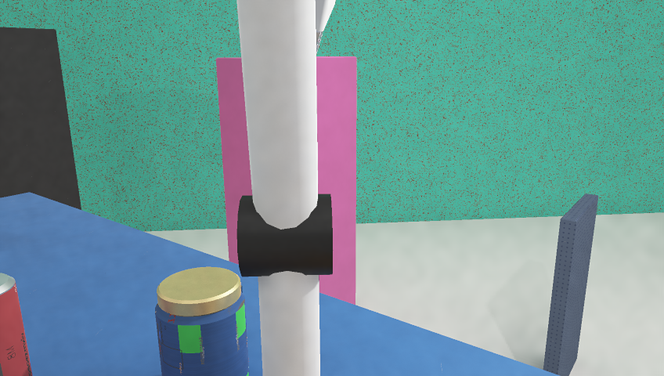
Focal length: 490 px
What's the camera depth reading for the jar @ (202, 323)? [inches]
16.0 inches.

How far is pixel (318, 305) beyond pixel (251, 144) as seen from the camera? [inches]
2.1 inches.

Report the depth value at pixel (246, 280). [inches]
27.8 inches.

Range to pixel (327, 342)? [inches]
21.6 inches.

Along the viewing direction, how far away is pixel (40, 48)? [inches]
80.3 inches.

Estimate how far from the lens pixel (544, 333) is. [inches]
74.6 inches.

Tell me how far it is between the jar @ (202, 323) and pixel (544, 333). [inches]
71.1 inches.

